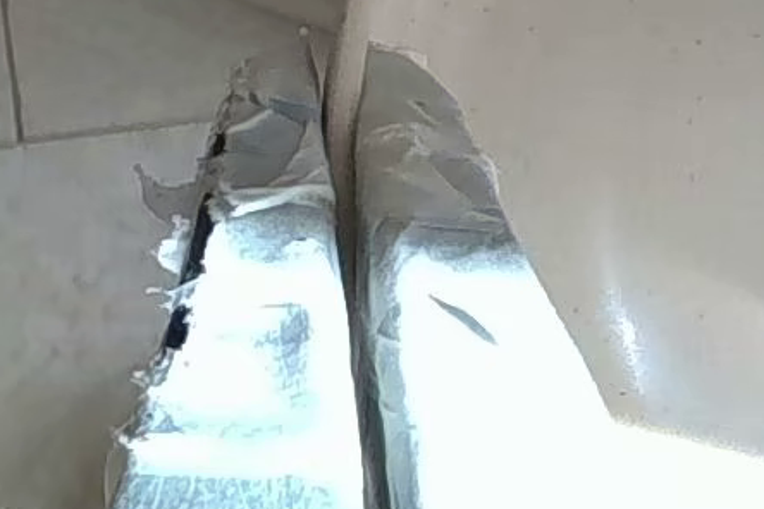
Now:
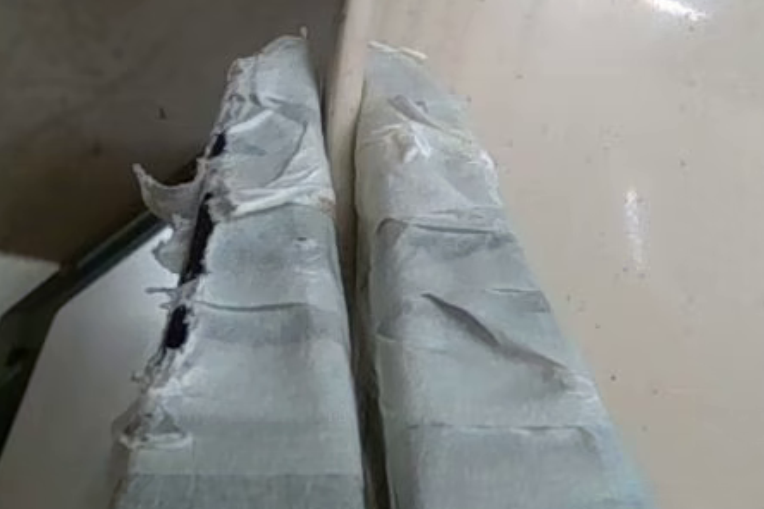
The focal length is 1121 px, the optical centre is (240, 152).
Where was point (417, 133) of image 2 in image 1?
moved
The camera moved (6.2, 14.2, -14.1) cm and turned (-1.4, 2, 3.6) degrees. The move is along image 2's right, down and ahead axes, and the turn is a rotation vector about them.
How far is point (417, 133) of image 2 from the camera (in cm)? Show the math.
Same point in image 1: it moved, so can't triangulate
Depth by eye ≈ 11.0 cm
